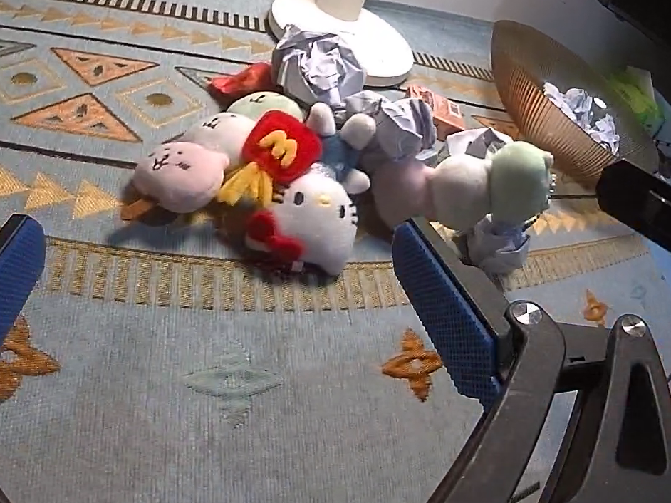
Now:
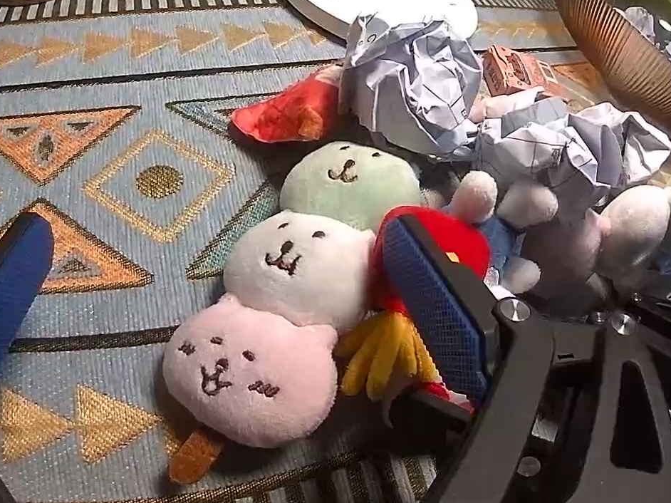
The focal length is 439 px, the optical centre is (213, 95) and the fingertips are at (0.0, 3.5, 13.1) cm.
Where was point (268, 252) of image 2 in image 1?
[207, 118]
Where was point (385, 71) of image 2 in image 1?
[293, 53]
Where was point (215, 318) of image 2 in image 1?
[171, 141]
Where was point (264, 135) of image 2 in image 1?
[226, 89]
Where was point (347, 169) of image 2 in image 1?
[260, 98]
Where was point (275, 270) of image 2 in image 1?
[206, 127]
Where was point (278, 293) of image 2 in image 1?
[203, 136]
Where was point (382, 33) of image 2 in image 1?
[295, 33]
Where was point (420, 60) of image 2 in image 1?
[316, 52]
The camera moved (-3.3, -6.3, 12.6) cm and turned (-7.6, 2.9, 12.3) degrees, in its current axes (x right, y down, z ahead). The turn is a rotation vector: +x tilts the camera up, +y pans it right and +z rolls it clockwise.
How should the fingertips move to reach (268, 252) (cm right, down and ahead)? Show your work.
Match in image 1: (207, 118)
Lens distortion: small
Corrected for the turn = (207, 118) rotated by (7.6, -2.9, -12.3) degrees = (184, 63)
Shift in y = 63 - 252 = -189 px
Pixels from centre = 63 - 95 = -32 px
Depth = (focal length * move down - pixels from centre * move ahead) / shift = (439 * (-6.3) - (-32) * 12.6) / (-189) = (-2765.7 - (-403.2)) / (-189) = -2362.5 / (-189) = 12.5 cm
Right of the camera: about 1.7 cm
Down from the camera: about 4.7 cm
From the fingertips = (right, down, depth) - fingertips = (1.7, 4.7, 12.5) - (0.0, 3.5, 13.1) = (1.7, 1.2, -0.6) cm
Between the fingers? maybe
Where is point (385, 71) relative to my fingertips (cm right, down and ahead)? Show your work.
Match in image 1: (293, 53)
Lens distortion: small
Corrected for the turn = (293, 53) rotated by (7.6, -2.9, -12.3) degrees = (255, -20)
Shift in x = 255 - 385 = -130 px
Pixels from centre = 255 - 213 = 42 px
Depth = (focal length * move right - pixels from centre * move ahead) / shift = (439 * (-3.3) - 42 * 12.6) / (-130) = (-1448.7 - 529.2) / (-130) = -1977.9 / (-130) = 15.2 cm
Right of the camera: about 6.3 cm
Down from the camera: about -0.9 cm
From the fingertips = (right, down, depth) - fingertips = (6.3, -0.9, 15.2) - (0.0, 3.5, 13.1) = (6.3, -4.4, 2.1) cm
Between the fingers? no
